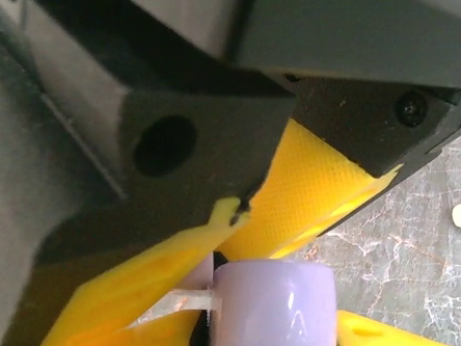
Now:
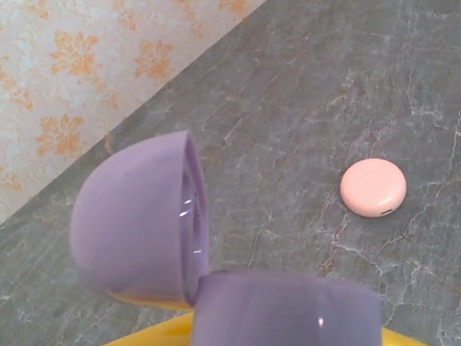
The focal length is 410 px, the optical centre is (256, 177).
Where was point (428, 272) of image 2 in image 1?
[409, 245]
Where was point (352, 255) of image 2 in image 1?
[335, 239]
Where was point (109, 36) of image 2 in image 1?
hidden
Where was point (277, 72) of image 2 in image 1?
hidden
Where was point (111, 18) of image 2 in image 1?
hidden
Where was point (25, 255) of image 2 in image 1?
hidden
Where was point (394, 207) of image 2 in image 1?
hidden
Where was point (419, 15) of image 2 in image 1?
out of view
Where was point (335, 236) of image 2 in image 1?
hidden
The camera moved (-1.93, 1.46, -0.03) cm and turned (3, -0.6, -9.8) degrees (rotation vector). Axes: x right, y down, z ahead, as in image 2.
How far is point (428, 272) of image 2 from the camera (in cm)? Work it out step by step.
In image 1: (409, 245)
Lens distortion: small
Corrected for the turn = (409, 245) rotated by (-3, 0.6, 9.8) degrees = (400, 293)
Parallax in x = 400 − 428 = -28 px
Pixels from centre = 400 − 256 = 144 px
Depth = (focal length × move right − pixels from centre × move ahead) / parallax = (410 × (-1.93) − 144 × (-0.03)) / (-28) = (-791.3 − (-4.32)) / (-28) = -786.98 / (-28) = 28.1 cm
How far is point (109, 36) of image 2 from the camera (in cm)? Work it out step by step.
In image 1: hidden, so can't triangulate
Depth by eye ≈ 45.5 cm
